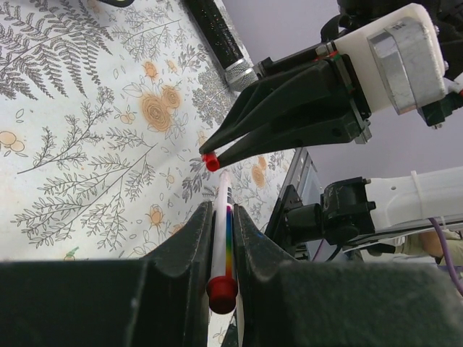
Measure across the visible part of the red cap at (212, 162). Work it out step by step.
True span ≈ 1.7 cm
Edges: (207, 153), (216, 170)
Span in pixels = sqrt((216 - 207)^2 + (170 - 153)^2) = 19 px
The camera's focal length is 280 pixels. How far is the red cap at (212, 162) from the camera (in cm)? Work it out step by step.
Depth = focal length * true span / span in pixels = 280 * 1.7 / 19 = 25.1 cm
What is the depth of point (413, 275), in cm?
3.3
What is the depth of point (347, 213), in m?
0.41
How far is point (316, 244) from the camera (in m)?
0.60
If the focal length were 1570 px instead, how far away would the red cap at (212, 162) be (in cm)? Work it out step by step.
Depth = focal length * true span / span in pixels = 1570 * 1.7 / 19 = 140.5 cm
